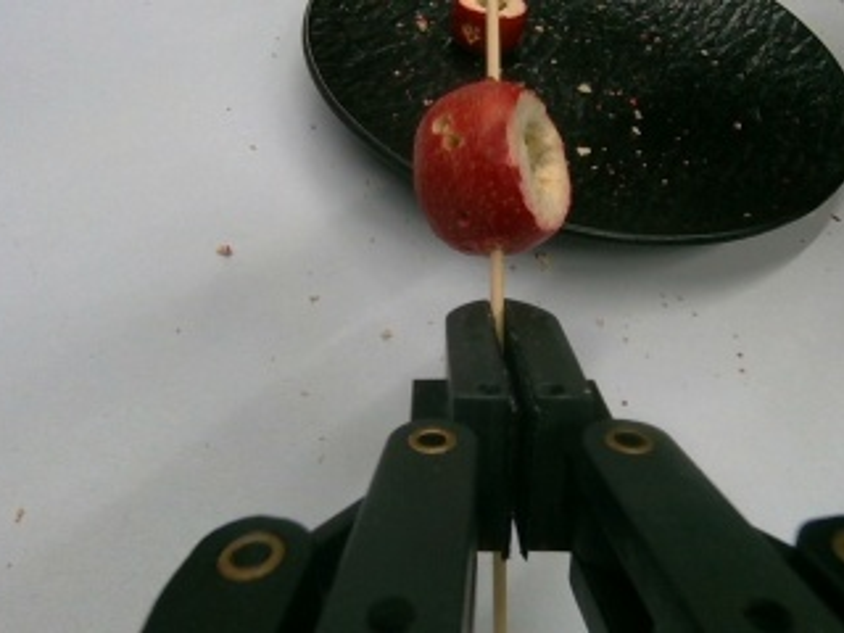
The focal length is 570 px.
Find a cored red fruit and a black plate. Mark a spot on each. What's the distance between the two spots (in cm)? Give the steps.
Cored red fruit: at (491, 164), depth ≈ 8.1 cm
Black plate: at (694, 120), depth ≈ 21.7 cm
Offset across the image ≈ 10.5 cm
Depth offset = 21.7 - 8.1 = 13.6 cm
Straight-line distance = sqrt(offset across the image^2 + depth offset^2) = sqrt(10.5^2 + 13.6^2) = 17.2 cm
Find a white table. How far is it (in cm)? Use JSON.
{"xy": [117, 265], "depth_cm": 16.6}
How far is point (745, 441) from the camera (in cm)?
15.3
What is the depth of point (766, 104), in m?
0.22
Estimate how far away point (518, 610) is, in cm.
12.0
